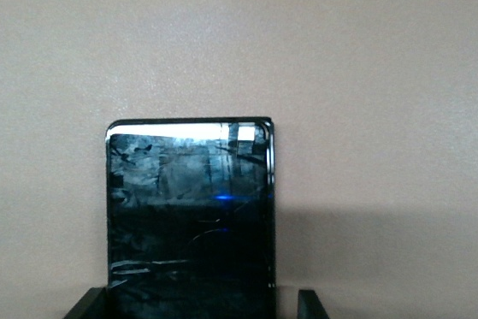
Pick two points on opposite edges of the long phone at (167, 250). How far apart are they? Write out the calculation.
Real size ≈ 7.2 cm
Edges: (108, 251), (275, 249)
Size in pixels = √((275 - 108)² + (251 - 249)²) = 167 px
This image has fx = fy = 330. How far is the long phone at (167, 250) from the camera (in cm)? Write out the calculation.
Distance = focal length · real size / size in pixels = 330 · 7.2 / 167 = 14.2 cm
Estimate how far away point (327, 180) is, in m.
0.149
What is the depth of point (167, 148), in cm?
14.2
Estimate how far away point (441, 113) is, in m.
0.148
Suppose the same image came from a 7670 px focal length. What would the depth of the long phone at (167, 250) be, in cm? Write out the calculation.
Distance = focal length · real size / size in pixels = 7670 · 7.2 / 167 = 330.7 cm
